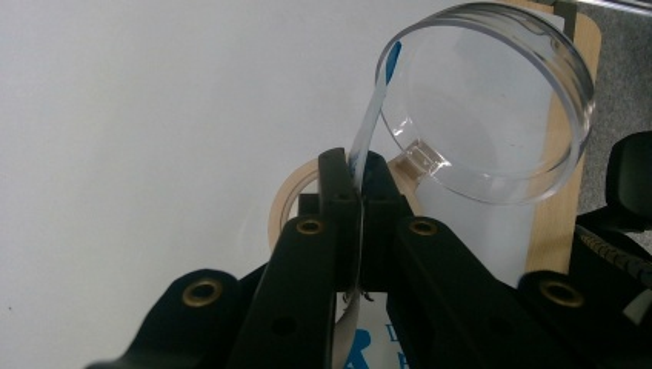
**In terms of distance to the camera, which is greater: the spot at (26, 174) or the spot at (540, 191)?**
the spot at (26, 174)

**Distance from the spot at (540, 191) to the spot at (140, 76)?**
about 307mm

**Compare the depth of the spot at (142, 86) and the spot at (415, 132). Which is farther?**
the spot at (142, 86)

